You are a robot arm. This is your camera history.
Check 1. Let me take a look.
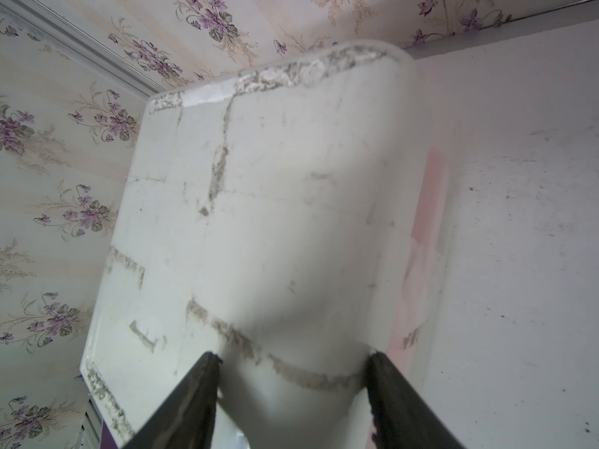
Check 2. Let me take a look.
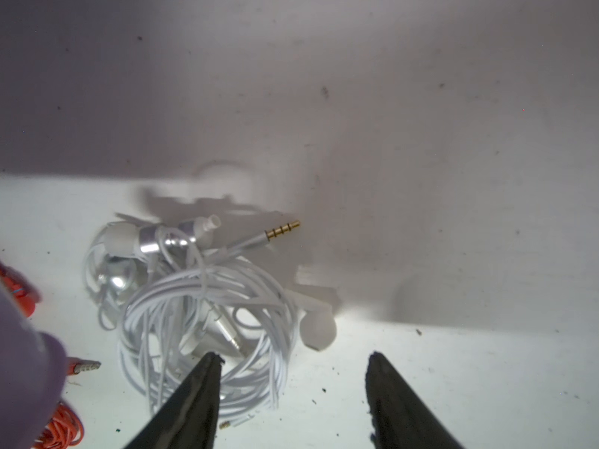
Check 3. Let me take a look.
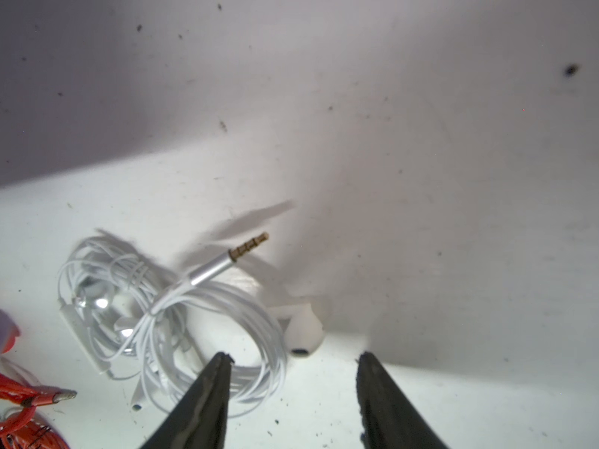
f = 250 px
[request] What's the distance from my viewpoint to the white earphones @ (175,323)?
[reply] 114 mm.
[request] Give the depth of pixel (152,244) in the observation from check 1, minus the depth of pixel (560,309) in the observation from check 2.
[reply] 45 mm.
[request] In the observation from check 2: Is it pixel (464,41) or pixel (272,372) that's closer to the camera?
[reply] Pixel (464,41).
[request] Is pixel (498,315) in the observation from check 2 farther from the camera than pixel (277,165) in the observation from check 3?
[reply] Yes.
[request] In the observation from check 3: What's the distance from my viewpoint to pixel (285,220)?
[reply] 91 mm.
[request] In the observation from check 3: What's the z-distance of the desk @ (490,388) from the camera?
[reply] 96 mm.
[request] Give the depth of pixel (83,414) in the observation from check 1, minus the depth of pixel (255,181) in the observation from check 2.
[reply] 505 mm.
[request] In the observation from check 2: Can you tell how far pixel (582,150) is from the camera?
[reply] 83 mm.
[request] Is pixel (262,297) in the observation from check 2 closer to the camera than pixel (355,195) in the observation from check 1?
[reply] No.
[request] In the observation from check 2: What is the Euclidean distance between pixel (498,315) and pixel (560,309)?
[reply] 21 mm.
